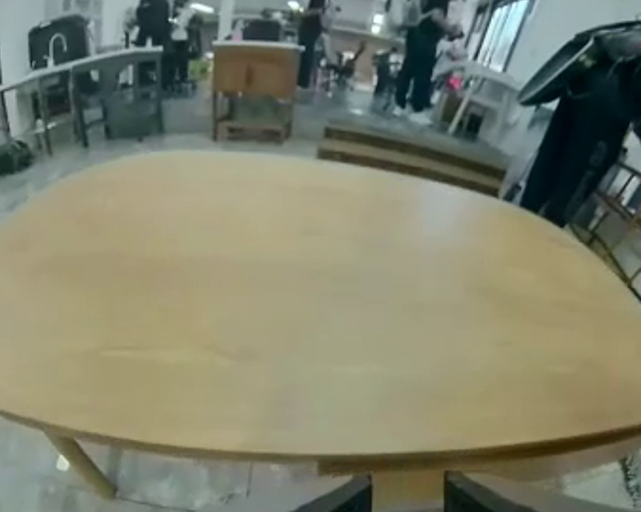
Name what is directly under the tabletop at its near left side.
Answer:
A wooden table leg
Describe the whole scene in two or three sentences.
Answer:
A large, empty wooden table takes up most of the view, with dark gripper fingers visible at the bottom edge. Behind it, on a pale floor, are a wooden cabinet, a low wooden step and a grey table, with several people standing further back. Dark clothing is visible at the right side.
camera to the coffee table at (296, 304) distance pls
Report lengths in centimetres. Digits only.
Answer:
21.4
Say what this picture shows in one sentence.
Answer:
A bare, light wooden table with rounded edges fills the foreground of an indoor room, with people and furniture in the background.
